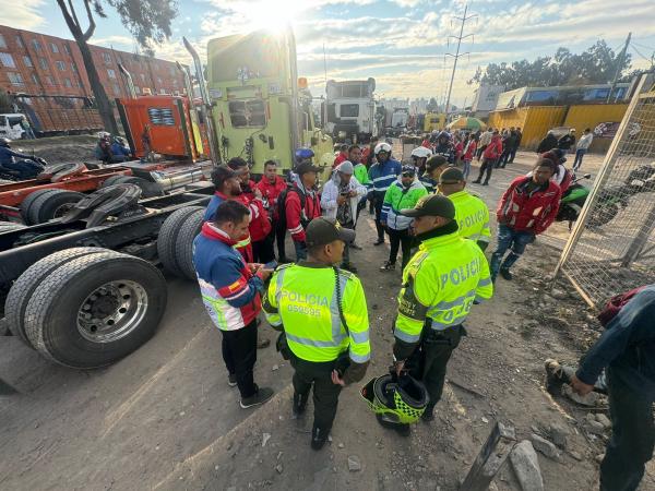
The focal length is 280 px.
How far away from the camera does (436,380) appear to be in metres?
2.28

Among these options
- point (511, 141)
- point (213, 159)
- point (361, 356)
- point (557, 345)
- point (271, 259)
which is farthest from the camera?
point (511, 141)

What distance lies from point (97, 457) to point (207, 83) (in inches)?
283

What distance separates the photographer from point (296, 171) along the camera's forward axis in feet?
12.8

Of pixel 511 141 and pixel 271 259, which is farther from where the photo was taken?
pixel 511 141

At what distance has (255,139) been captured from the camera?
22.0ft

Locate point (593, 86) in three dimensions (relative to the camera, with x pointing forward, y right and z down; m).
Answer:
(31.75, 29.77, -17.79)

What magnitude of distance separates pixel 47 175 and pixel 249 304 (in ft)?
21.2

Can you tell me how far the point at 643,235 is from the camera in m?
4.18

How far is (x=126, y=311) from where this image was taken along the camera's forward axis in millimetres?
3248

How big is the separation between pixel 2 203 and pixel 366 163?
7897mm

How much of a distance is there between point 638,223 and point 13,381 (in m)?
8.50

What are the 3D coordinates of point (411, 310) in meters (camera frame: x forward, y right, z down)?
(1.85, 0.55, 0.42)

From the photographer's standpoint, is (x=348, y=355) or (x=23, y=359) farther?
(x=23, y=359)

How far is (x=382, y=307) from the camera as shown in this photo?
13.1 ft

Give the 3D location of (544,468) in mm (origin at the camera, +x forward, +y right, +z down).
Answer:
(2125, 1624, 1673)

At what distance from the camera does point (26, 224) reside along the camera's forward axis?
4.91 meters

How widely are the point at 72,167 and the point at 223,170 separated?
5.51m

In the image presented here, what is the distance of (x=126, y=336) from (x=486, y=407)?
3717 mm

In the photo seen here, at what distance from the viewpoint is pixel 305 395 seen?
2.39m

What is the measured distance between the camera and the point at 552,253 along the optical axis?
5449 millimetres

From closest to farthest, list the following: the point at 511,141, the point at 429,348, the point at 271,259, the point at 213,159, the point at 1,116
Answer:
1. the point at 429,348
2. the point at 271,259
3. the point at 213,159
4. the point at 511,141
5. the point at 1,116

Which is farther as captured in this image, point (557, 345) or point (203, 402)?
point (557, 345)
